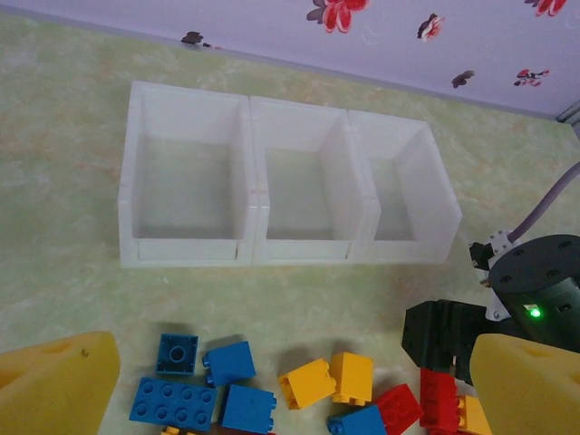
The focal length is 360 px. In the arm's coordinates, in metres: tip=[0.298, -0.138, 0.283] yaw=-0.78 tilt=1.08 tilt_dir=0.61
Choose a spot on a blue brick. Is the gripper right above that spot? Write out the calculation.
Blue brick: pixel (168, 403)
Going straight down, the gripper lands at: (201, 396)
Error right in the picture: about -0.025 m
Error up in the picture: about -0.007 m
Picture right, in the arm's axes = (cos(yaw), sin(yaw)) = (cos(-0.78), sin(-0.78)) = (0.711, -0.703)
Picture up, in the arm's axes = (-sin(yaw), cos(yaw)) = (0.703, 0.711)
Move = error right * picture right + error up * picture up = -0.025 * (0.711, -0.703) + (-0.007) * (0.703, 0.711) = (-0.023, 0.013) m
Target = tip + move = (0.298, -0.138) + (-0.023, 0.013) = (0.275, -0.125) m
Length of the move = sqrt((-0.023)^2 + 0.013^2) = 0.026 m
Lined up (within 0.02 m)? 0.026 >= 0.02, so no
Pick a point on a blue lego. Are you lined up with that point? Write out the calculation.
Blue lego: pixel (246, 411)
Going straight down, the gripper lands at: (201, 396)
Error right in the picture: about 0.038 m
Error up in the picture: about -0.012 m
Picture right, in the arm's axes = (cos(yaw), sin(yaw)) = (cos(-0.78), sin(-0.78)) = (0.711, -0.703)
Picture up, in the arm's axes = (-sin(yaw), cos(yaw)) = (0.703, 0.711)
Move = error right * picture right + error up * picture up = 0.038 * (0.711, -0.703) + (-0.012) * (0.703, 0.711) = (0.019, -0.035) m
Target = tip + move = (0.298, -0.138) + (0.019, -0.035) = (0.317, -0.173) m
Length of the move = sqrt(0.019^2 + (-0.035)^2) = 0.040 m
Lined up (within 0.02 m)? 0.040 >= 0.02, so no
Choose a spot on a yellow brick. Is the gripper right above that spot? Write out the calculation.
Yellow brick: pixel (306, 384)
Going straight down, the gripper lands at: (201, 396)
Error right in the picture: about 0.091 m
Error up in the picture: about 0.012 m
Picture right, in the arm's axes = (cos(yaw), sin(yaw)) = (cos(-0.78), sin(-0.78)) = (0.711, -0.703)
Picture up, in the arm's axes = (-sin(yaw), cos(yaw)) = (0.703, 0.711)
Move = error right * picture right + error up * picture up = 0.091 * (0.711, -0.703) + 0.012 * (0.703, 0.711) = (0.073, -0.055) m
Target = tip + move = (0.298, -0.138) + (0.073, -0.055) = (0.371, -0.193) m
Length of the move = sqrt(0.073^2 + (-0.055)^2) = 0.091 m
Lined up (within 0.02 m)? 0.091 >= 0.02, so no
